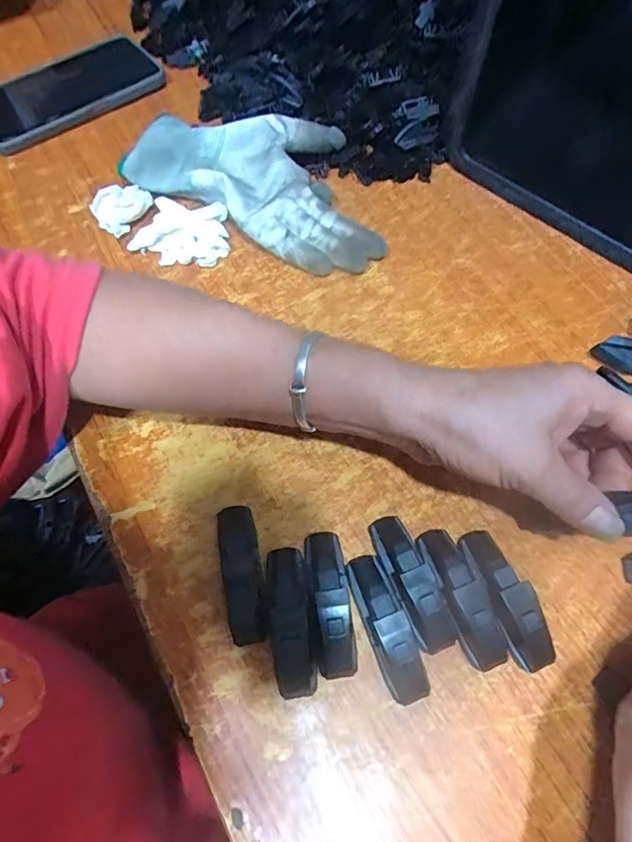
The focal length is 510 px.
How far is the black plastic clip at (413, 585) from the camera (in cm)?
27.8
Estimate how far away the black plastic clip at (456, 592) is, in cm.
27.5
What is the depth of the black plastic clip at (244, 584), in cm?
28.1
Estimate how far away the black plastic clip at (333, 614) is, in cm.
27.3
